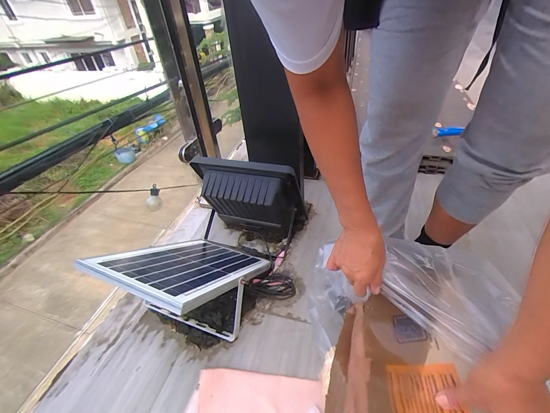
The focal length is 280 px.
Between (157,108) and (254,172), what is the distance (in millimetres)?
738

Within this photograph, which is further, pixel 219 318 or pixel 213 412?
pixel 219 318

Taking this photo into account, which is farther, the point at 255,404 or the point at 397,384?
the point at 255,404

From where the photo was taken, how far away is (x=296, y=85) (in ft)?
1.113

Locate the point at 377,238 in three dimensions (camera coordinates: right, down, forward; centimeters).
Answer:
(14.0, 4.3, 38.3)

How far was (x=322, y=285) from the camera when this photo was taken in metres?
0.558

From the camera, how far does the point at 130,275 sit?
46.3 cm

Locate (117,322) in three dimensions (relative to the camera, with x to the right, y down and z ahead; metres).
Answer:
(-0.359, 0.263, 0.637)

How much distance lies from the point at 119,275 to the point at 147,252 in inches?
5.69

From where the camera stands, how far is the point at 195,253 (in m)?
0.677

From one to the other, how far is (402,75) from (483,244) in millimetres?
547

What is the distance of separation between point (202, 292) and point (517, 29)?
0.566 m

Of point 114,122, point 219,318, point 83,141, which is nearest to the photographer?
point 219,318

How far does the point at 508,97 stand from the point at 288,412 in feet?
1.900

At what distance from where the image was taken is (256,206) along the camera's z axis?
0.662 meters

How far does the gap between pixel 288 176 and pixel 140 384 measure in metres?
0.517

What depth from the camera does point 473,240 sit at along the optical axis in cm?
71.3

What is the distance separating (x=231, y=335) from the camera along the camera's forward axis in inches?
23.06

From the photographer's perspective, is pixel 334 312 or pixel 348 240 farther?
pixel 334 312

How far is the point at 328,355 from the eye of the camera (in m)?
0.463

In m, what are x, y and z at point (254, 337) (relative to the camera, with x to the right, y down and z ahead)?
(-0.042, 0.271, 0.581)

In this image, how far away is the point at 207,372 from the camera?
1.692ft

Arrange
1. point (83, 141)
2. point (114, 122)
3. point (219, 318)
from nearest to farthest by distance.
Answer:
1. point (219, 318)
2. point (83, 141)
3. point (114, 122)
